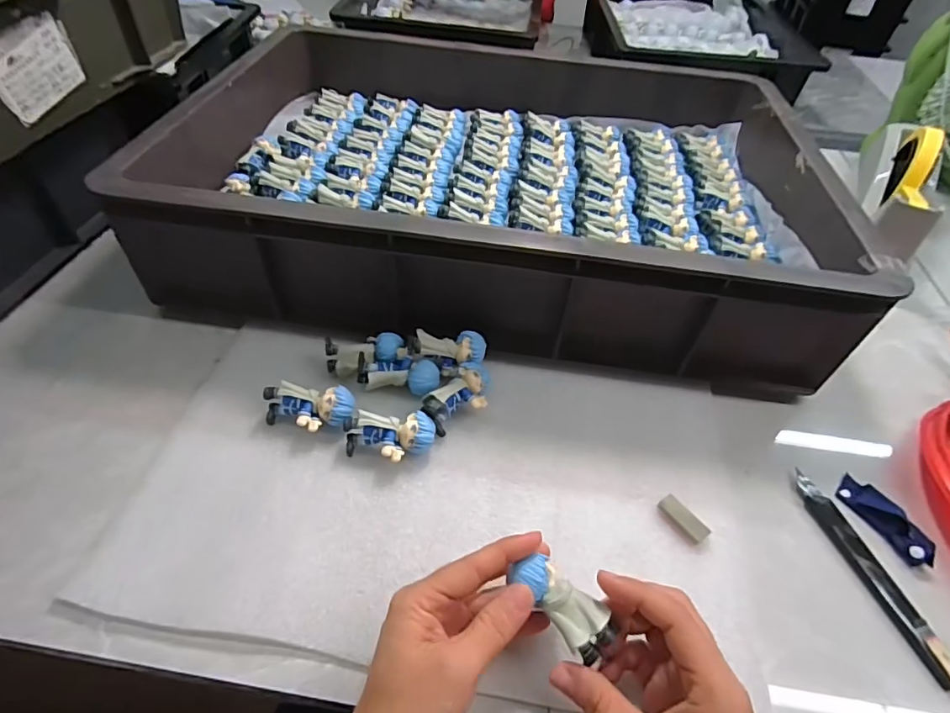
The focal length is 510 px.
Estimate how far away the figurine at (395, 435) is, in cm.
36.5
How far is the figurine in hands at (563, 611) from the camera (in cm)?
27.1
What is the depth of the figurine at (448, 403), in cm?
39.4
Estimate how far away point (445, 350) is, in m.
0.401
